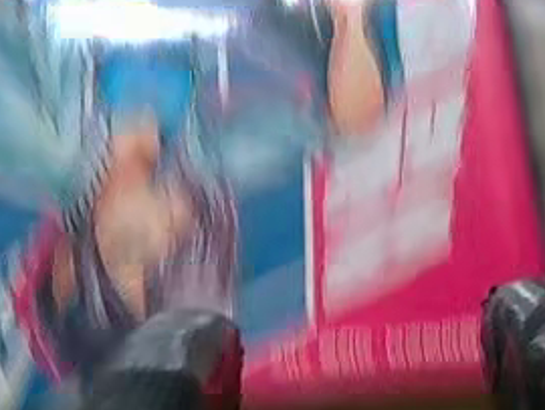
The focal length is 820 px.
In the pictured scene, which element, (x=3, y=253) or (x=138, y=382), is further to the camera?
(x=3, y=253)

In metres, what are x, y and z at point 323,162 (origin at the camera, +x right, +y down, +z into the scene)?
(0.012, -0.009, 0.188)

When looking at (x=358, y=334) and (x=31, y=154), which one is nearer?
(x=358, y=334)

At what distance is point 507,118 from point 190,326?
11.5 centimetres

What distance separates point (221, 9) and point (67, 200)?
0.205 ft

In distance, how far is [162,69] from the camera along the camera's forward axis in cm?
21.0

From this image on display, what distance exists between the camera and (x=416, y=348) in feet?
0.538

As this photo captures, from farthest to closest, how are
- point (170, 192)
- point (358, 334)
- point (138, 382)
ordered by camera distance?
point (170, 192), point (358, 334), point (138, 382)

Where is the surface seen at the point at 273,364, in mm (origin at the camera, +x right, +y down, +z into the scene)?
(0, 34, 171)

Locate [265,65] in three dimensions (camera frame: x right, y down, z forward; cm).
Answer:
(-0.2, -3.4, 20.4)

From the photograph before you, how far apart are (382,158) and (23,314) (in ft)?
0.299

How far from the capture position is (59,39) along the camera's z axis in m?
0.222

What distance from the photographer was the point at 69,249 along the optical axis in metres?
0.196

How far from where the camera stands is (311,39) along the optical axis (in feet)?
0.668

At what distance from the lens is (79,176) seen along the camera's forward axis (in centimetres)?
20.3

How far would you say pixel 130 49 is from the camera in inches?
8.47

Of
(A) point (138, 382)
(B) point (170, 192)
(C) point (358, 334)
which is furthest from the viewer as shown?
(B) point (170, 192)

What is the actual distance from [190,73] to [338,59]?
3.7 cm

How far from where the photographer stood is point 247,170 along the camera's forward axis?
0.632 feet

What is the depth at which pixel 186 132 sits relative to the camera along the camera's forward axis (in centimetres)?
20.1

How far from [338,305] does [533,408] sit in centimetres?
9.5

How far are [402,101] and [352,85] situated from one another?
0.044 ft
